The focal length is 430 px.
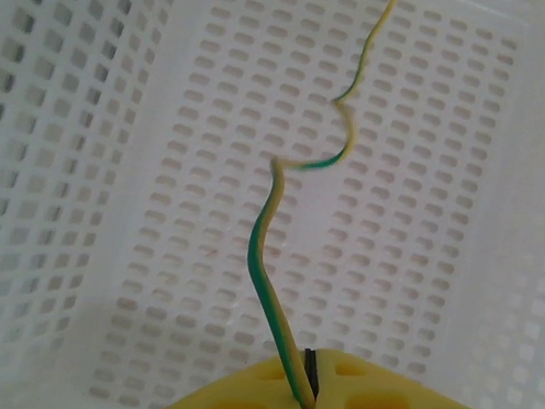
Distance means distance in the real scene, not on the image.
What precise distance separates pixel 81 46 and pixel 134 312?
0.415ft

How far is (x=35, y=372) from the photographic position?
205mm

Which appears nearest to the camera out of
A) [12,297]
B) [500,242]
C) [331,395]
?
[331,395]

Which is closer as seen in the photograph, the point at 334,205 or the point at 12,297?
the point at 12,297

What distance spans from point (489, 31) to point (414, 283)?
14.3cm

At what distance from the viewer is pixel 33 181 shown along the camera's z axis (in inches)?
6.90

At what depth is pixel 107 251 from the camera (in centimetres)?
22.2

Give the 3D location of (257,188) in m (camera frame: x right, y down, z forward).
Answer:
(-0.007, -0.008, 0.226)

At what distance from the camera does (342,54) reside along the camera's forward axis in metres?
0.227

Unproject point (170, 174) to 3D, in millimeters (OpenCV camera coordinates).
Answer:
(-52, -15, 226)

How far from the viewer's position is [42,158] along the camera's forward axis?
0.577ft

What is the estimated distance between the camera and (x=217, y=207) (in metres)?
0.226

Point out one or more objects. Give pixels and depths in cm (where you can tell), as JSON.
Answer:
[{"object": "yellow-green cable", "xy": [258, 246]}, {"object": "basket", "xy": [86, 146], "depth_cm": 19.7}]

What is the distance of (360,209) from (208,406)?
0.171 meters

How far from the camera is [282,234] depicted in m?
0.226

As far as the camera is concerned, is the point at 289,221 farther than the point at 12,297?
Yes

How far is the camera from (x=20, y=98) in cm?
15.7

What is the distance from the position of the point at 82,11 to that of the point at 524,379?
0.241m
